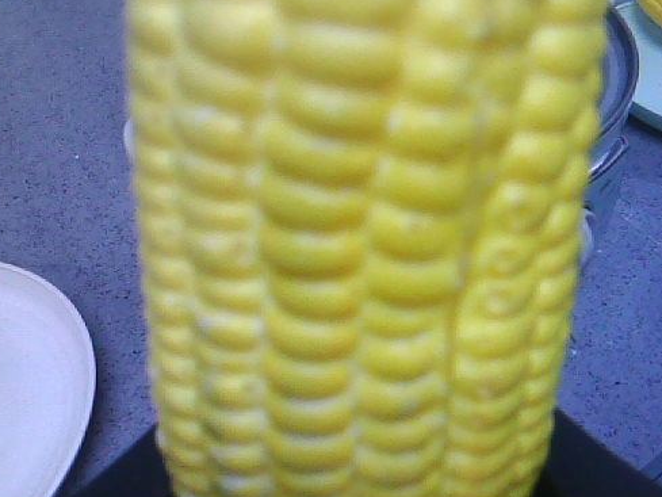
1. Give me the direct distance from the spot at column 538, row 264 to the spot at column 355, row 494. [inches] Just the number.
1.3
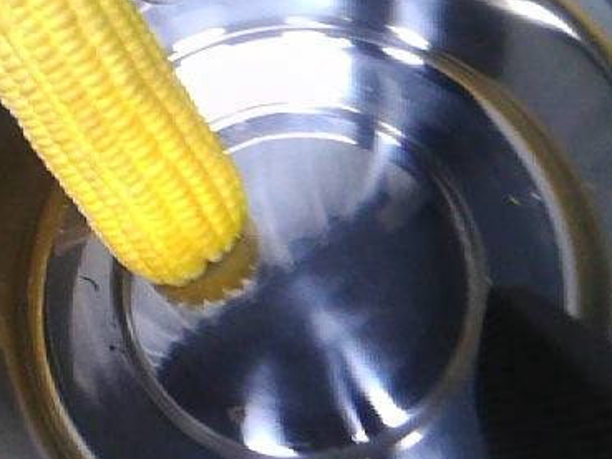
2. Give me the direct distance from the spot at column 249, row 169 to the spot at column 97, row 73. [inches] Just the number.
4.2
